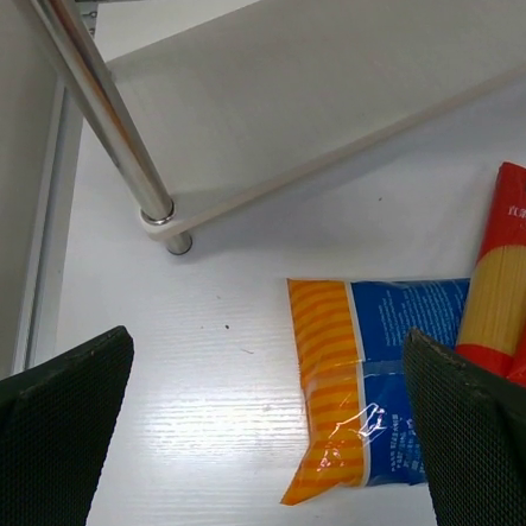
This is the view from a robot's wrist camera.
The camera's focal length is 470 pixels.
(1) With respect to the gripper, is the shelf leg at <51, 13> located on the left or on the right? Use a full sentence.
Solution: Aligning the TCP with the shelf leg at <51, 13> requires a shift to the left.
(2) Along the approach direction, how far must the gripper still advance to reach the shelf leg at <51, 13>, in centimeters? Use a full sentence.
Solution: Along the tool axis, the shelf leg at <51, 13> sits beyond the tool tip by 14.5 centimeters.
